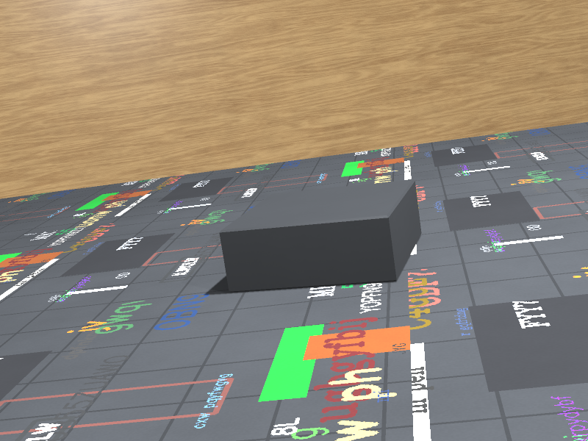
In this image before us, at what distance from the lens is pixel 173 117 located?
2572mm

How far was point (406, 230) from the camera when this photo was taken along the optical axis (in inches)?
14.83

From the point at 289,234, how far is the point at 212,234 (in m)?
0.138

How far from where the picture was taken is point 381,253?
1.131 ft

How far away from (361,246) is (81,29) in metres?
2.273

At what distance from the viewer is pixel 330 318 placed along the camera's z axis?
314 millimetres

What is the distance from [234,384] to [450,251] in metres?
0.142

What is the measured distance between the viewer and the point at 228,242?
36.0 cm

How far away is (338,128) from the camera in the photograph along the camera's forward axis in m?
2.690

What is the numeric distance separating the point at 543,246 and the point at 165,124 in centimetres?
226.9

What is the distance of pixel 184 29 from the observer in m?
2.542

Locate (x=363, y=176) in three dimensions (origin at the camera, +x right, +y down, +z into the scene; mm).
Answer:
(45, -28, 596)

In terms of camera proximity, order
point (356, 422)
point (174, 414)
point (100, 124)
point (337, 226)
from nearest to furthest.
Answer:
point (356, 422) < point (174, 414) < point (337, 226) < point (100, 124)

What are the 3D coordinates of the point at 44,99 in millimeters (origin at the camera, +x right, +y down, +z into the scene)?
(-669, -324, 2483)

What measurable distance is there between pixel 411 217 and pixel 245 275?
0.078 metres

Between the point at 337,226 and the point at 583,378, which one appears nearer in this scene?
the point at 583,378

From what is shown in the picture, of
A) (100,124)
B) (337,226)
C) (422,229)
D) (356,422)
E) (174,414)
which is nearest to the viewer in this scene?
(356,422)

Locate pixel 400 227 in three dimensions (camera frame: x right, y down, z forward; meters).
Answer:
(0.042, 0.003, 0.362)

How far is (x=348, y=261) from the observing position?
34.9 cm

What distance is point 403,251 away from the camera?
1.195 ft

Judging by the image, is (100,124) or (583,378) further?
(100,124)

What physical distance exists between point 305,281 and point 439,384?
0.117 metres
